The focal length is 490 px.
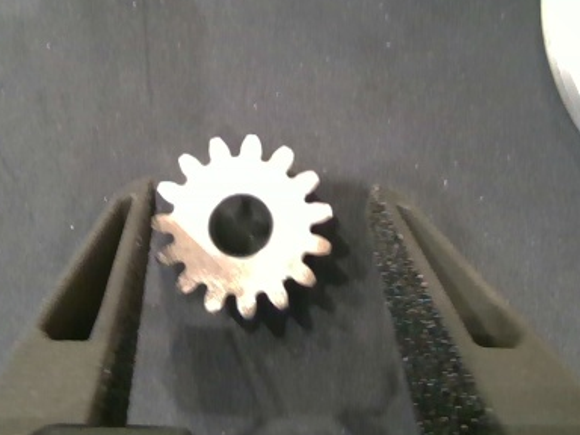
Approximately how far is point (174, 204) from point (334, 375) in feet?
0.217

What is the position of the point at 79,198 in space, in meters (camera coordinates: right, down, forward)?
(-0.060, -0.005, 0.132)

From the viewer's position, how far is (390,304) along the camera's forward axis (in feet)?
0.362

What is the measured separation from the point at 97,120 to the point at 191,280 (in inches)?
2.19

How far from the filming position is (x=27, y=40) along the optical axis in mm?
131

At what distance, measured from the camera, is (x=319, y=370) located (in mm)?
140

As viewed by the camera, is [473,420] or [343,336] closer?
[473,420]

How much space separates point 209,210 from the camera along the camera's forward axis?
11.7 cm

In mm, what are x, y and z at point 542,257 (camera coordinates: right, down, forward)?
(69, 11, 146)

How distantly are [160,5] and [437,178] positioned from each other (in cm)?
9.2

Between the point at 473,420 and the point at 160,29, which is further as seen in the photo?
the point at 160,29

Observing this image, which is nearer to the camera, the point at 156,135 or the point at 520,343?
the point at 520,343

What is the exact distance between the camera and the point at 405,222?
4.40 inches

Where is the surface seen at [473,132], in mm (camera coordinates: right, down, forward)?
(50, -24, 144)

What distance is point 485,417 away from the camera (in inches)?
2.88

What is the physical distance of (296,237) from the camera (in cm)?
11.9

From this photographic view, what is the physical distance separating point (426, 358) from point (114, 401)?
5.5cm

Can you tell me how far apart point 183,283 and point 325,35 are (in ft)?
0.261

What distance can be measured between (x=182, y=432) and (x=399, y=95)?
4.35 inches

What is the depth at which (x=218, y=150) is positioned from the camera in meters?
0.119

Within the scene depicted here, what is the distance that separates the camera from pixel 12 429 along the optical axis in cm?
6.0
